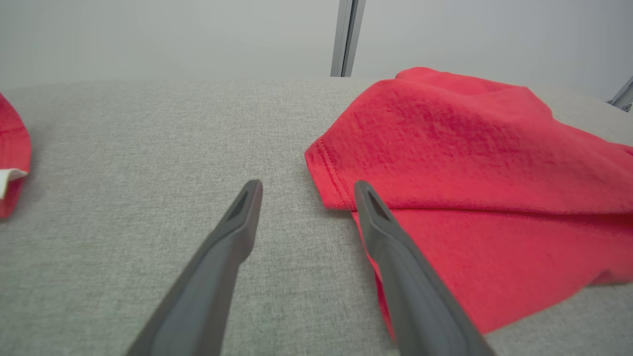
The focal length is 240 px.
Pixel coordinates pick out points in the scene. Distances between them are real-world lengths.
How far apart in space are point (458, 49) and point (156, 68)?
0.80m

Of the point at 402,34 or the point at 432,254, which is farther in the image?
the point at 402,34

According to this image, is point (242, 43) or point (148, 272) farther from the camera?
point (242, 43)

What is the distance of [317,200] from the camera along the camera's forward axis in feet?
0.55

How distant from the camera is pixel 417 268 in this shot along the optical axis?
0.213 feet

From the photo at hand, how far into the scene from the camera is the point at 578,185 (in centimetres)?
13.6

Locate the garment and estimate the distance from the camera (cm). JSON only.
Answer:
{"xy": [470, 163], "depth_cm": 14.9}

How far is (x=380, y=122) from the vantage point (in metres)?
0.16

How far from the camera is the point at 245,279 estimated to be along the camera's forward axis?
0.13m

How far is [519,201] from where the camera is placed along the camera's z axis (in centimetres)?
14.0

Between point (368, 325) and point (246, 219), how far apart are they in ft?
0.28

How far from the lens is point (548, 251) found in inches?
5.28

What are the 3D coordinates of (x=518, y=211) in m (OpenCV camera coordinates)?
(0.125, 0.025, 0.145)

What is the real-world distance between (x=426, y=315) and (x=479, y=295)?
0.09 meters

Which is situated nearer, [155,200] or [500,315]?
[500,315]

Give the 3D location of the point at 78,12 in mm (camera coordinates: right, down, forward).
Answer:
(-517, -345, 493)

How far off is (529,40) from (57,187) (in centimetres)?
100.3

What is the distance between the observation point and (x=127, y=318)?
110 mm
